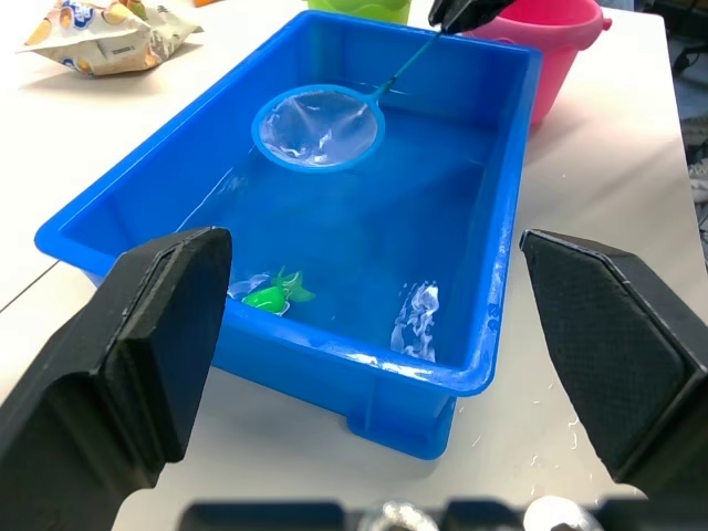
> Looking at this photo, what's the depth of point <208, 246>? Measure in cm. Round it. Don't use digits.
eight centimetres
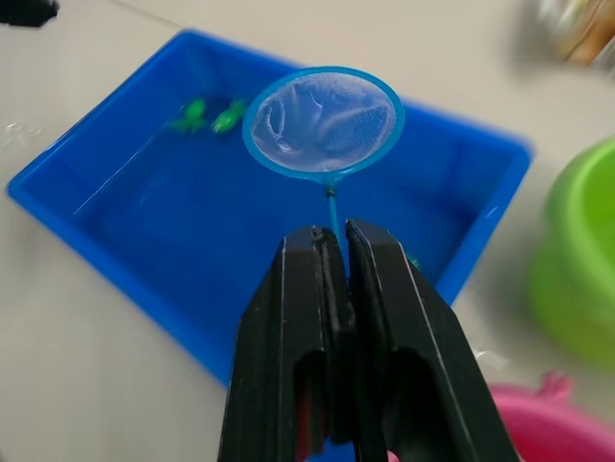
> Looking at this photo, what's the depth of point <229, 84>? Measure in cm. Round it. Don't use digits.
thirty-four centimetres
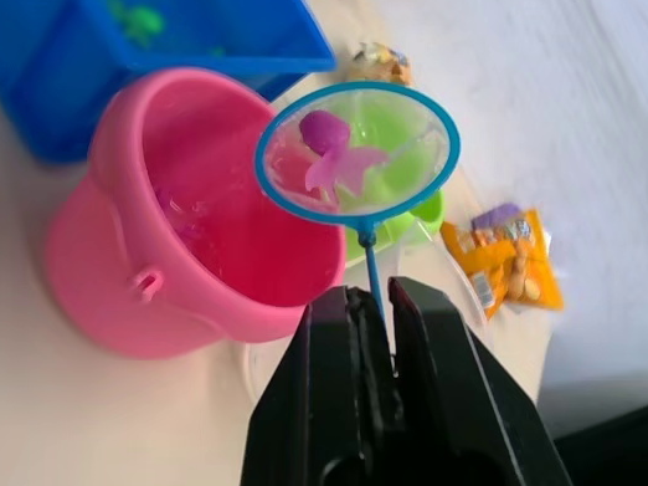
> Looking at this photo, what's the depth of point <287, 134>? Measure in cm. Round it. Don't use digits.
twenty centimetres
